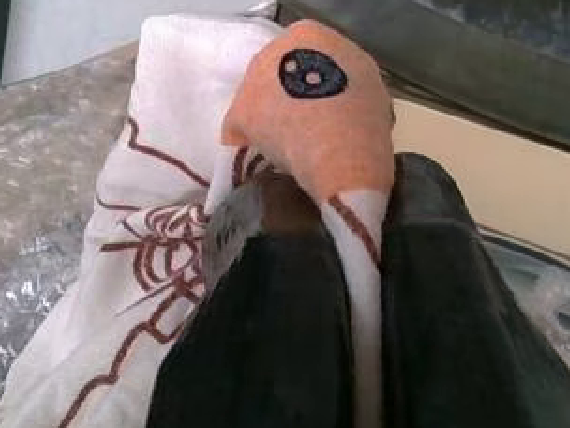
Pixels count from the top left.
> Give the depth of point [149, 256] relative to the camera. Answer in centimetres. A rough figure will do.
The depth of point [149, 256] is 13 centimetres.
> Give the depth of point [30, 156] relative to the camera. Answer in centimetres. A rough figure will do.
The depth of point [30, 156] is 23 centimetres.
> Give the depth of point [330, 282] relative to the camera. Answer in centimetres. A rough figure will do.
The depth of point [330, 282] is 7 centimetres.
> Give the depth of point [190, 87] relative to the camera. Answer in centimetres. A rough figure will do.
The depth of point [190, 87] is 12 centimetres.
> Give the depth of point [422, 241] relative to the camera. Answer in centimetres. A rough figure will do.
The depth of point [422, 241] is 7 centimetres.
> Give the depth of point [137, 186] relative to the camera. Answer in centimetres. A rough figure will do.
The depth of point [137, 186] is 14 centimetres.
